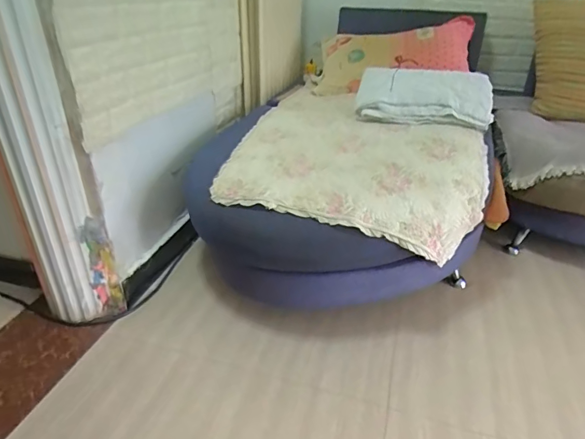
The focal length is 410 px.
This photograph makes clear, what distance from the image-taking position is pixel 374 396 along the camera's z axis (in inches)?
39.96

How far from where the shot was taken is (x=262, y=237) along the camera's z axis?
100.1 centimetres

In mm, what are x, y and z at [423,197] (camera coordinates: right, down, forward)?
(333, -56, 1050)

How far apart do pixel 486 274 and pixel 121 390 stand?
45.64 inches

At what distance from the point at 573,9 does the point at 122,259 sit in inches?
69.58

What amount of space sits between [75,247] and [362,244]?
2.453 ft

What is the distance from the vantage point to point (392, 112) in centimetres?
136.9

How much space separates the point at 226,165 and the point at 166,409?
63.5 cm

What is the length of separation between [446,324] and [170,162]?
3.127 feet

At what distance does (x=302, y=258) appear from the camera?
3.317ft

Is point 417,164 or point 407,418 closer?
point 407,418

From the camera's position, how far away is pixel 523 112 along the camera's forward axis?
1611 millimetres

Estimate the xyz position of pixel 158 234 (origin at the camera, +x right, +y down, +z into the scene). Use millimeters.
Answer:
(-418, 48, 1293)

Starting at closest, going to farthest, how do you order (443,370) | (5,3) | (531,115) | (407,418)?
(5,3) → (407,418) → (443,370) → (531,115)

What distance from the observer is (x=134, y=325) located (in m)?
1.146

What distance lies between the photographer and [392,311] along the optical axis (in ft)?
3.889

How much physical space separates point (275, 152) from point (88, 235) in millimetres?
552

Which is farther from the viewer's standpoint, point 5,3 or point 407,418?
point 407,418

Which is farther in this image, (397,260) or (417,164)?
(417,164)

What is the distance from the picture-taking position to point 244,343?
1103mm

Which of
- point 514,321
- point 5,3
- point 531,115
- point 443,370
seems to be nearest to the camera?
point 5,3

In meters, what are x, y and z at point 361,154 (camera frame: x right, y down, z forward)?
(0.199, -0.187, 1.198)

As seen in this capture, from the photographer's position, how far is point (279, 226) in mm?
1003
